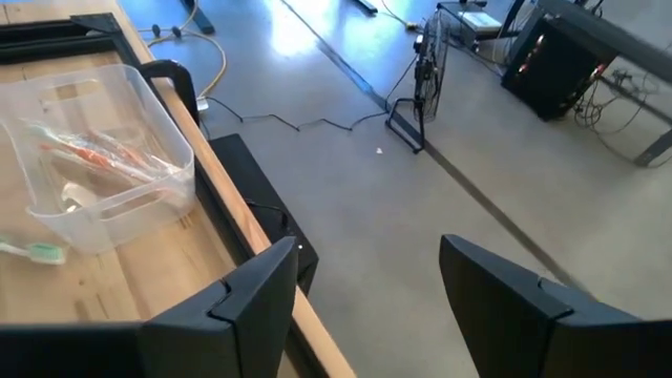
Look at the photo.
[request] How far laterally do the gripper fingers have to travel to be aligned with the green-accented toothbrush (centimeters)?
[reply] left by 29.0
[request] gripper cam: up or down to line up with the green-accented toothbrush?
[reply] down
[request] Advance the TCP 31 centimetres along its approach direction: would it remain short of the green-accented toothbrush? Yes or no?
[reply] No
